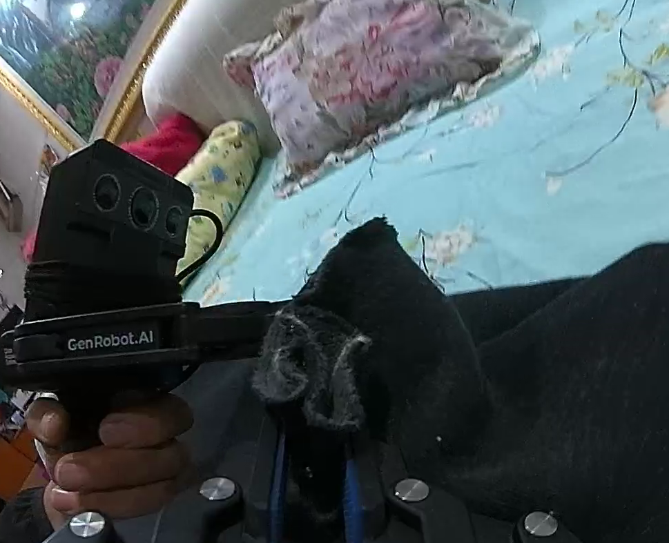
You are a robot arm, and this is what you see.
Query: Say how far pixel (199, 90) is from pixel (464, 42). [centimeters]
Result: ~54.8 centimeters.
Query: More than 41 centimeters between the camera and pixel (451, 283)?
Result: No.
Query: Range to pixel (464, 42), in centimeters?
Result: ~41.6 centimeters.
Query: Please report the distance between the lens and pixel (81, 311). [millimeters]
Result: ~152 millimeters.
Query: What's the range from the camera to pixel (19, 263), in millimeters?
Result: ~2480 millimeters.
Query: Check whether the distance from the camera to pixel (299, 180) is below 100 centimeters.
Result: Yes.
